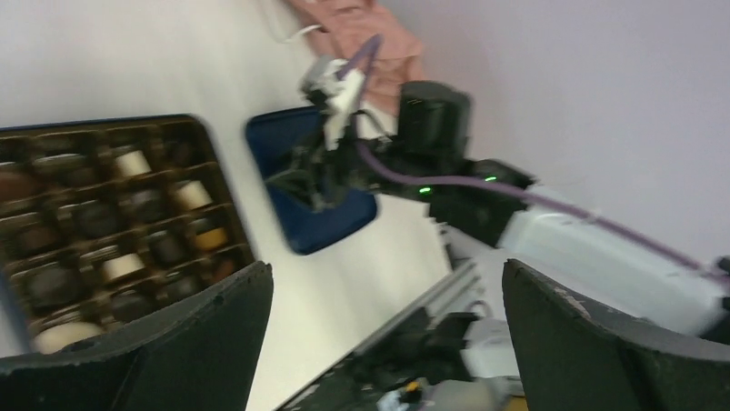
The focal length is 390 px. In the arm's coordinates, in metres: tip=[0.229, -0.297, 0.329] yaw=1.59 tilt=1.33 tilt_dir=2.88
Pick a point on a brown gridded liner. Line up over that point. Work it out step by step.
Brown gridded liner: at (100, 140)
Going straight down, the gripper lands at: (124, 316)
Gap right in the image ~ -0.056 m
Gap up in the image ~ 0.136 m
Image right, in the arm's axes = (cos(yaw), sin(yaw)) = (cos(1.59), sin(1.59)) = (-0.019, 1.000)
Image up, in the arm's axes = (-sin(yaw), cos(yaw)) = (-1.000, -0.019)
Move = gap right * image right + gap up * image up = -0.056 * (-0.019, 1.000) + 0.136 * (-1.000, -0.019) = (-0.135, -0.059) m
Goal = tip + move = (0.229, -0.297) + (-0.135, -0.059) = (0.094, -0.356) m
Distance to move = sqrt((-0.135)**2 + (-0.059)**2) = 0.147 m
Lined up before moving (within 0.02 m)? 0.147 >= 0.02, so no
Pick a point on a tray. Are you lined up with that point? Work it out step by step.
Tray: at (314, 231)
Going straight down, the gripper lands at: (124, 316)
Gap right in the image ~ 0.201 m
Gap up in the image ~ 0.124 m
Image right, in the arm's axes = (cos(yaw), sin(yaw)) = (cos(1.59), sin(1.59)) = (-0.019, 1.000)
Image up, in the arm's axes = (-sin(yaw), cos(yaw)) = (-1.000, -0.019)
Move = gap right * image right + gap up * image up = 0.201 * (-0.019, 1.000) + 0.124 * (-1.000, -0.019) = (-0.128, 0.199) m
Goal = tip + move = (0.229, -0.297) + (-0.128, 0.199) = (0.101, -0.098) m
Distance to move = sqrt((-0.128)**2 + 0.199**2) = 0.237 m
Lined up (within 0.02 m)? 0.237 >= 0.02, so no
